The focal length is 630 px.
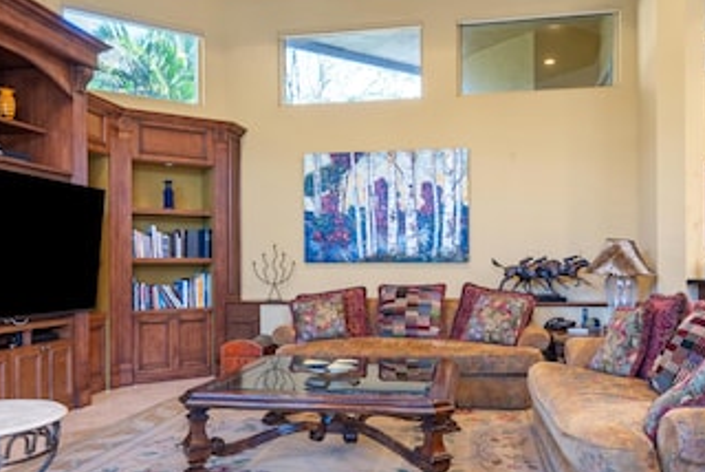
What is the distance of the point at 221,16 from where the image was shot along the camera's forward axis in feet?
22.5

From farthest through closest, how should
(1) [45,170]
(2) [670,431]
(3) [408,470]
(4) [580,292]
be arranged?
1. (4) [580,292]
2. (1) [45,170]
3. (3) [408,470]
4. (2) [670,431]

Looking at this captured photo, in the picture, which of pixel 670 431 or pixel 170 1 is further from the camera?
pixel 170 1

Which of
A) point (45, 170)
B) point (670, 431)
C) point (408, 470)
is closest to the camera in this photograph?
point (670, 431)

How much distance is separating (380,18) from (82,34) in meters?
2.91

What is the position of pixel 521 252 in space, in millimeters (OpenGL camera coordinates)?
(1646, -173, -6094)

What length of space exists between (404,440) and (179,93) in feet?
14.5

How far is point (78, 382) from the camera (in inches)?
195

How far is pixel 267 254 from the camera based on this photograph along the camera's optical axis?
6653 millimetres

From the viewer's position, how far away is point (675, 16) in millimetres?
5042

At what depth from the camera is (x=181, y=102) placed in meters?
6.67

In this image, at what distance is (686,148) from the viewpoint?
16.3 feet

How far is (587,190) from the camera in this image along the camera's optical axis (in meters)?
5.99

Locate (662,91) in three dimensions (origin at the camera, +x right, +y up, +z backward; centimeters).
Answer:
(249, 115, -508)

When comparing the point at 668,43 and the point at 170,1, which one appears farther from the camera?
the point at 170,1

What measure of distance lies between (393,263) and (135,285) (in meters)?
2.50

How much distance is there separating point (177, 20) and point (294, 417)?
14.4ft

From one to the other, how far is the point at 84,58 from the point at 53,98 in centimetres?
39

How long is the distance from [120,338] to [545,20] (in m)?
5.05

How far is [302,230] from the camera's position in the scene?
258 inches

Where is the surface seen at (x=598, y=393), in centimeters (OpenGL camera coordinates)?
(124, -80, -310)

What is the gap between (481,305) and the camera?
17.6 ft

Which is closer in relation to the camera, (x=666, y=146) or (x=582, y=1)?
(x=666, y=146)
